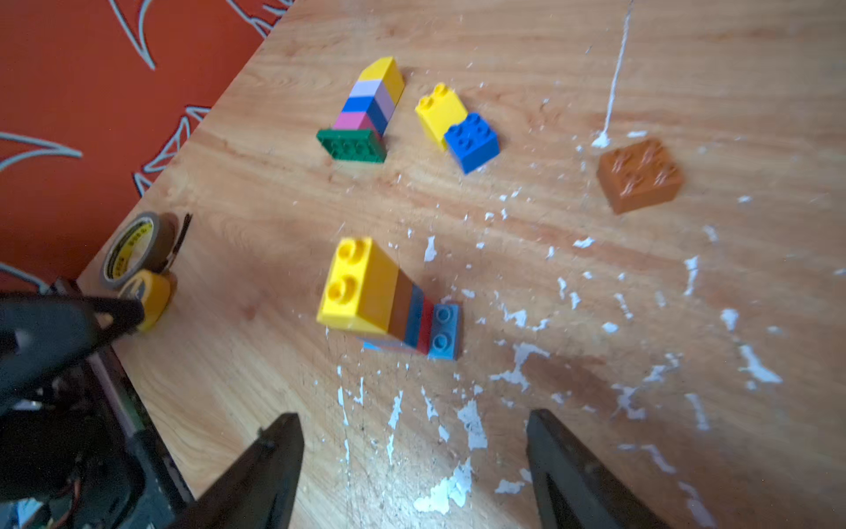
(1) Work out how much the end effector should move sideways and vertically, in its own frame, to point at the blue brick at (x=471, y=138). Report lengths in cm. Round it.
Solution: 4 centimetres to the right; 6 centimetres up
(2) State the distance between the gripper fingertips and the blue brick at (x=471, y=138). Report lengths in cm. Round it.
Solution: roughly 20 centimetres
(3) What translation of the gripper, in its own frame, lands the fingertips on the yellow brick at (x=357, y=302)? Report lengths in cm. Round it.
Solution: 2 centimetres to the left; 2 centimetres up; 3 centimetres forward
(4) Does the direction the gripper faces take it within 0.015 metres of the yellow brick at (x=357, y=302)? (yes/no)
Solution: no
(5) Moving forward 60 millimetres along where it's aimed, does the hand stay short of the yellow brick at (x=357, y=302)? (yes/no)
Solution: no
